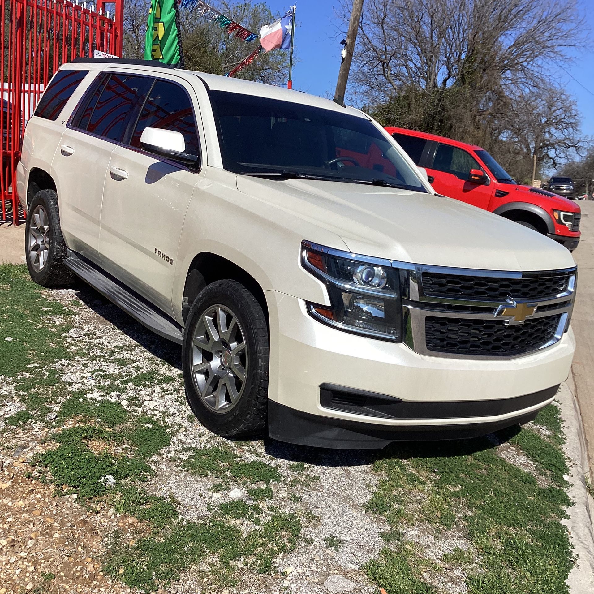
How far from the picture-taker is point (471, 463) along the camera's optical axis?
366cm

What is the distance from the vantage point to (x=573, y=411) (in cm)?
487

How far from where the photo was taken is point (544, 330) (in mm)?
3279

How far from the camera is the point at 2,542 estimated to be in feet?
7.91

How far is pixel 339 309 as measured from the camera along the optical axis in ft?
8.79

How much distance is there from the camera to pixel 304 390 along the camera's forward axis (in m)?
2.76

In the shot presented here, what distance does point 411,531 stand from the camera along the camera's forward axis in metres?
2.94

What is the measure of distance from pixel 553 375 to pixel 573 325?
14.1 feet

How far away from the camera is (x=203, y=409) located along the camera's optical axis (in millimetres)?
3410

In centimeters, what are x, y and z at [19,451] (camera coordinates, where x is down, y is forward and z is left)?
(77, 301, 137)

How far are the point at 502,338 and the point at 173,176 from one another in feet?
7.06

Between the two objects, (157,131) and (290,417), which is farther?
(157,131)

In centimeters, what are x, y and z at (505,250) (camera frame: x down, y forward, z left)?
(-23, 299, -102)

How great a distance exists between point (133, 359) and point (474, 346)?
248 cm

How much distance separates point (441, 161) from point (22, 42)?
6878 millimetres

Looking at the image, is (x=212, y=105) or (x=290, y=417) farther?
(x=212, y=105)

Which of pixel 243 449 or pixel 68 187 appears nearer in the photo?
pixel 243 449

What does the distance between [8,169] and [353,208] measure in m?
6.88

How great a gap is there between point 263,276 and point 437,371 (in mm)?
924

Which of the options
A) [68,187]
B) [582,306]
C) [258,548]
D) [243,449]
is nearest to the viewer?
[258,548]

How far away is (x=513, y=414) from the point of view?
124 inches

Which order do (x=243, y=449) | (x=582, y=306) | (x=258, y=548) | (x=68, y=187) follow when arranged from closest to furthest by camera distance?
(x=258, y=548)
(x=243, y=449)
(x=68, y=187)
(x=582, y=306)

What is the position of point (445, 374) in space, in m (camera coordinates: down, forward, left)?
(0.35, 2.77, -0.68)
